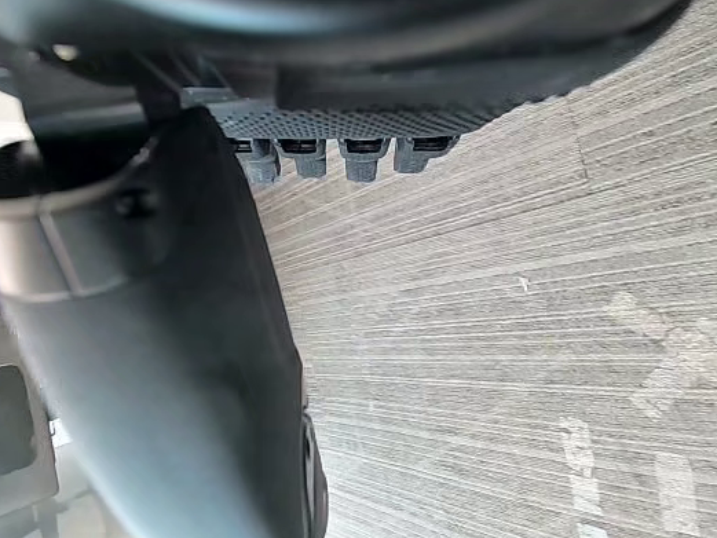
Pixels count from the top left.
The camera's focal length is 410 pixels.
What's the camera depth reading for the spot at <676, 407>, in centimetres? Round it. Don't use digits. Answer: Fifty-nine centimetres
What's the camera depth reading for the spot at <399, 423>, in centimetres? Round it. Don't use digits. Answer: Ninety-six centimetres
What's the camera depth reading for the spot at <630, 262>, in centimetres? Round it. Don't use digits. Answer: Sixty-one centimetres
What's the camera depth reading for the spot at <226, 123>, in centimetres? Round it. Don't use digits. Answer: Nine centimetres
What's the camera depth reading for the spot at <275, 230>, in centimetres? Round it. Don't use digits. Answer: One hundred twenty-one centimetres
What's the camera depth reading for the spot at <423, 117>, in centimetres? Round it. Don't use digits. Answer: Nine centimetres
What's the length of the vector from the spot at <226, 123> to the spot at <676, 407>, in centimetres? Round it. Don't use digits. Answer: Seventy-two centimetres
